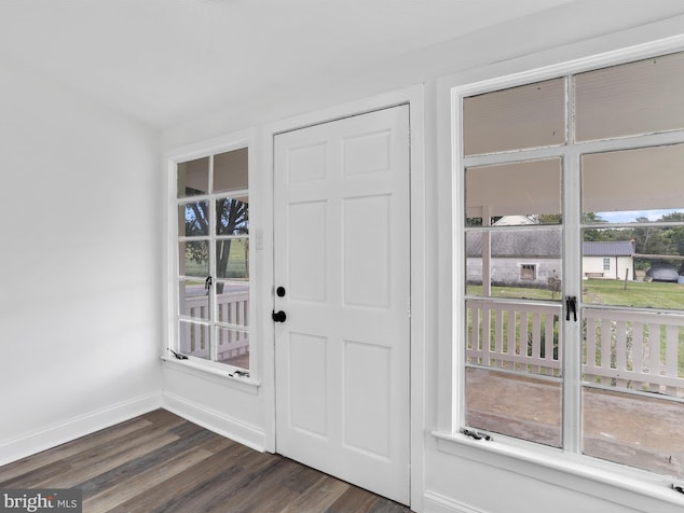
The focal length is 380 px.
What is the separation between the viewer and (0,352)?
2346 millimetres

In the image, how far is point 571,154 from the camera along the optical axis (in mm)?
1598

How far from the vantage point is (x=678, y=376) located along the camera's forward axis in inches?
58.0

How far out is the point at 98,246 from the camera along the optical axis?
2800 millimetres

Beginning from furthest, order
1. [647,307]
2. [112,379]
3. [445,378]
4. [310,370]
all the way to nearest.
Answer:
[112,379] > [310,370] > [445,378] > [647,307]

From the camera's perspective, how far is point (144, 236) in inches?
121

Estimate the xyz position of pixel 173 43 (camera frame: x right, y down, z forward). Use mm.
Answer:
(-901, -1137, 2029)

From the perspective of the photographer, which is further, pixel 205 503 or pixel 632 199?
pixel 205 503

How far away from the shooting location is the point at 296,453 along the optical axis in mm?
2355

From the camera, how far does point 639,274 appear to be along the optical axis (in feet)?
4.95

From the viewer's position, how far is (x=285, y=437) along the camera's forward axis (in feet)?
7.89

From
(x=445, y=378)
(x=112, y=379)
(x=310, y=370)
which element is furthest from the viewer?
(x=112, y=379)

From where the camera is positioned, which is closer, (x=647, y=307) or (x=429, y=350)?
(x=647, y=307)

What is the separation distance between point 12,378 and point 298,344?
1818 millimetres

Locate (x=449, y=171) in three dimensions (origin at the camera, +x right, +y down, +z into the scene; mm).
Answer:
(512, -404, 1809)

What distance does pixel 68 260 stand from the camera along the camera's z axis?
264cm

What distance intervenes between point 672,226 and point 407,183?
42.6 inches

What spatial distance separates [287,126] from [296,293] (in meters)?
1.04

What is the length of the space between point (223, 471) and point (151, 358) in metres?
1.32

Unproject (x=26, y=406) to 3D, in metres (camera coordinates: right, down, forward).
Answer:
(-2.03, 0.97, 2.45)

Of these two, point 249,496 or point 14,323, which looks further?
point 14,323

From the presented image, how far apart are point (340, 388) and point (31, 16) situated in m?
2.47

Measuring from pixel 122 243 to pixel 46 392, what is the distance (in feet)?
3.70
